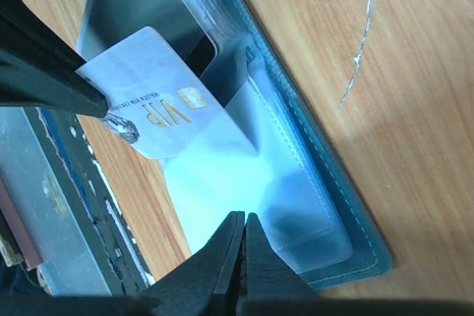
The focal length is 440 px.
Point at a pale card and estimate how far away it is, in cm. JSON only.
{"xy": [164, 107], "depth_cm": 16.3}
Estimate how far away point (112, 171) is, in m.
0.29
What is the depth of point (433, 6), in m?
0.09
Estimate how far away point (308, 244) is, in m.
0.14
